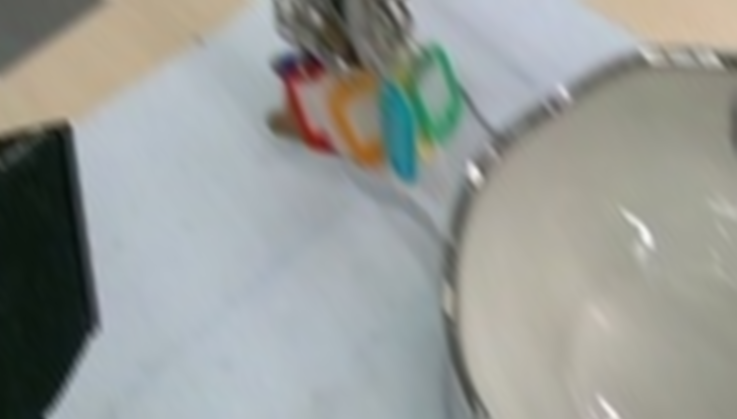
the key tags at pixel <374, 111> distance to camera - 32.8 cm
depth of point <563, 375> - 28.5 cm
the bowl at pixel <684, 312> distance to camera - 28.2 cm
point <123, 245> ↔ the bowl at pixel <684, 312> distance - 22.9 cm
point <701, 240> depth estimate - 28.2 cm
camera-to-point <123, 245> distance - 39.1 cm
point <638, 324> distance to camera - 29.2 cm
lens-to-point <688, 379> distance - 27.3 cm
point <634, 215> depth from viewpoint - 28.6 cm
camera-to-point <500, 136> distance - 26.6 cm
